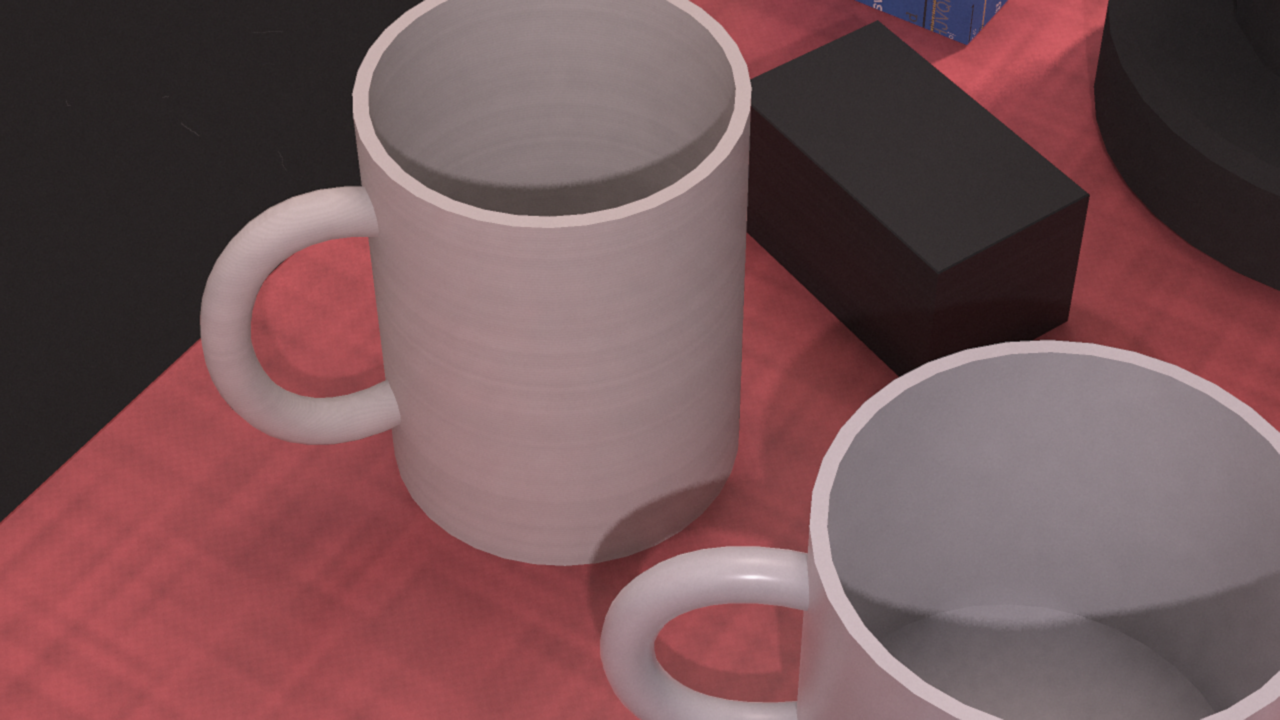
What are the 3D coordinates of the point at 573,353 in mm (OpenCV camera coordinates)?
(-13, -1, 463)

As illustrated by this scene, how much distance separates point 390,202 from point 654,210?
51mm

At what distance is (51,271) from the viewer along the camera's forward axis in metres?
1.880

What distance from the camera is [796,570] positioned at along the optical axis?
42.1cm

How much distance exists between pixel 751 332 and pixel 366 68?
0.420 feet

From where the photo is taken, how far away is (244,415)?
491 mm

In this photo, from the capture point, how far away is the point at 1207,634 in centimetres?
47.1

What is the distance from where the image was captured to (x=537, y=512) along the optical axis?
0.498 metres

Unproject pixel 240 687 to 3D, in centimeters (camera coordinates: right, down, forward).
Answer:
(-8.1, 6.6, 48.9)

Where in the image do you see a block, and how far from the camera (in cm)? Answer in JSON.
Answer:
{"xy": [908, 203], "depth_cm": 52.7}

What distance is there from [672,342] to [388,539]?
0.279 ft

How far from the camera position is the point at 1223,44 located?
572mm

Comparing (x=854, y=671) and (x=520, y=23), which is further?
(x=520, y=23)

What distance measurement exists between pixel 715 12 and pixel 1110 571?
0.218 meters

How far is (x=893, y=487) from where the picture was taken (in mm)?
456

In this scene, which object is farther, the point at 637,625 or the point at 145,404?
the point at 145,404

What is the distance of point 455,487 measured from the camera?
503mm

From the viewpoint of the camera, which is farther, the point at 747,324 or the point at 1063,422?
the point at 747,324
